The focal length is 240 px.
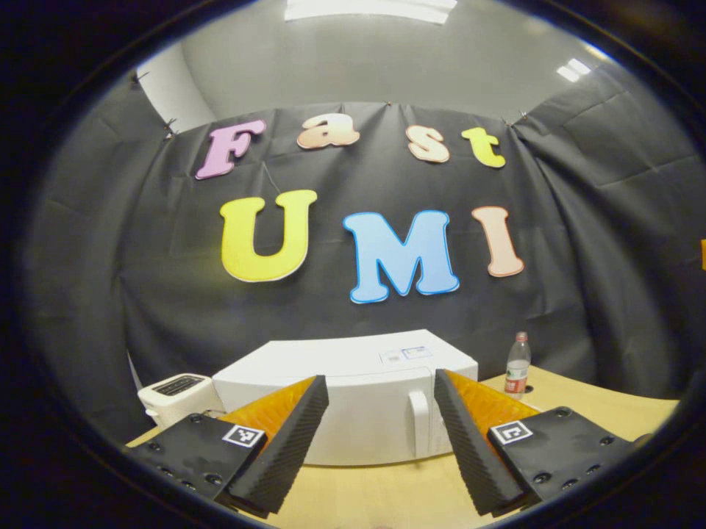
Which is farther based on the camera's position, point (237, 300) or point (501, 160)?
point (501, 160)

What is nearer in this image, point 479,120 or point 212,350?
point 212,350

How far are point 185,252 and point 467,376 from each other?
0.88 metres

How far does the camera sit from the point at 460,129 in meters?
0.91

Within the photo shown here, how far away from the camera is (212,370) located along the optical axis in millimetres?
603

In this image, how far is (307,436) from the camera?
0.295 feet

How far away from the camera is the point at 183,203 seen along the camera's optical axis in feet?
2.38

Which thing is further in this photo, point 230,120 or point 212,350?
point 230,120

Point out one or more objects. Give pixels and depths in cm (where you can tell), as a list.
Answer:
- plastic bottle (518, 365): 42.7 cm
- table (382, 497)
- microwave oven (346, 397): 28.4 cm
- small white toaster (179, 397)

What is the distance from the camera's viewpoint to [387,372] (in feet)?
1.02

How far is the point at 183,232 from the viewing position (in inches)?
27.24

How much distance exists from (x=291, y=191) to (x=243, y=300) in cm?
44.0

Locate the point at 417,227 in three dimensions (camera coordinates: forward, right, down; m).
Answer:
(0.759, 0.214, -0.143)

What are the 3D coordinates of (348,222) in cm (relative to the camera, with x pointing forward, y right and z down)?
(74.2, -1.4, -15.1)

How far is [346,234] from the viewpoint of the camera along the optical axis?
2.422ft

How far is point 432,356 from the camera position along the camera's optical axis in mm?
351

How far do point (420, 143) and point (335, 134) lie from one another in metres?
0.36

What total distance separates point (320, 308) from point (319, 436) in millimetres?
445
